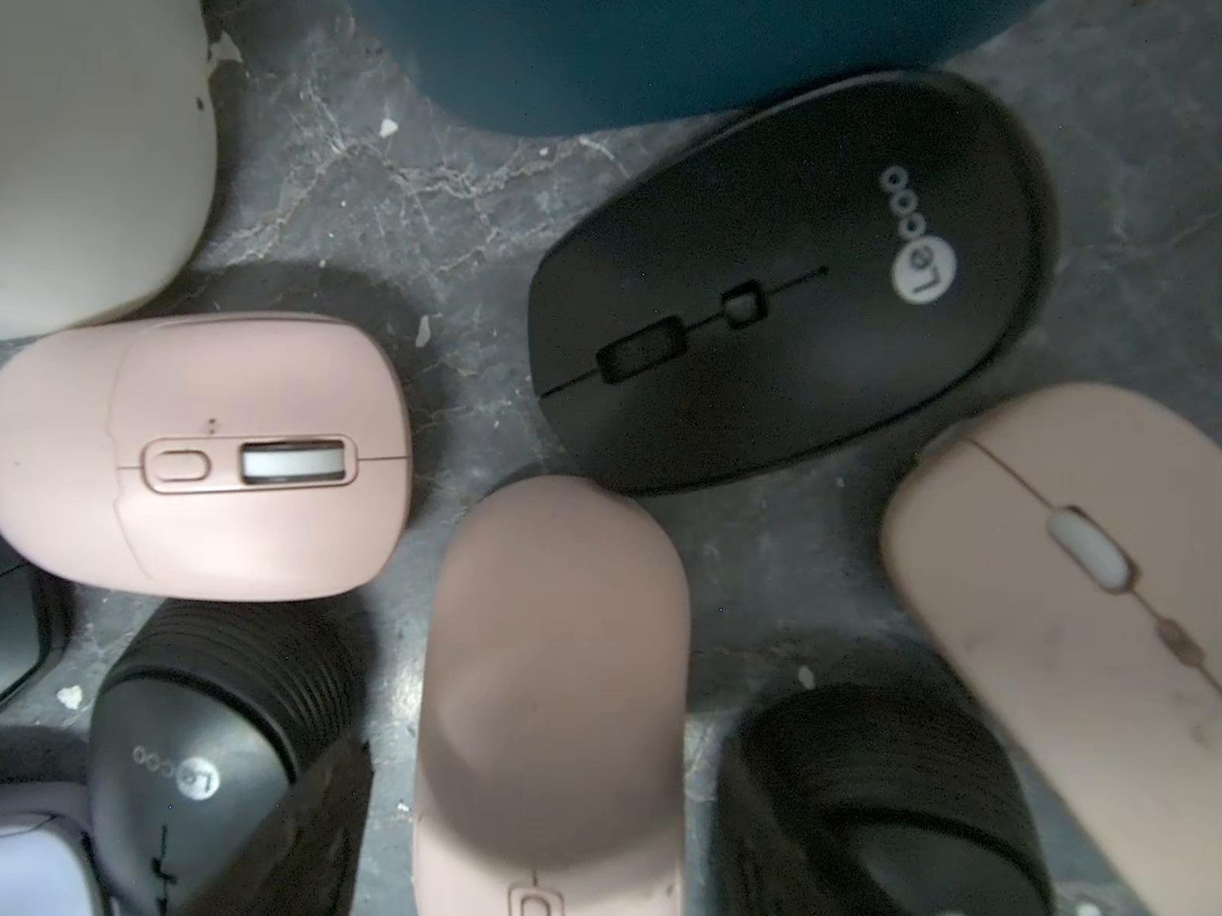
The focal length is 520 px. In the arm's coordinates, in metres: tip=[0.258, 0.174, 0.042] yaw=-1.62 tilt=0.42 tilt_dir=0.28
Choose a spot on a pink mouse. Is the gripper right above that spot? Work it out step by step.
Pink mouse: at (557, 682)
Going straight down, the gripper lands at: (551, 760)
Offset right in the image ≈ 0.000 m
Offset up in the image ≈ 0.014 m
Image right, in the arm's axes = (cos(yaw), sin(yaw)) = (cos(-1.62), sin(-1.62)) = (-0.049, -0.999)
Image up, in the arm's axes = (-sin(yaw), cos(yaw)) = (0.999, -0.049)
Move = offset right · image right + offset up · image up = 0.000 · (-0.049, -0.999) + 0.014 · (0.999, -0.049) = (0.014, -0.001) m
New position = tip + move = (0.258, 0.174) + (0.014, -0.001) = (0.272, 0.173) m
Distance to move = √(0.014² + (-0.001)²) = 0.014 m
Lined up (within 0.02 m)? 0.014 < 0.02, so yes
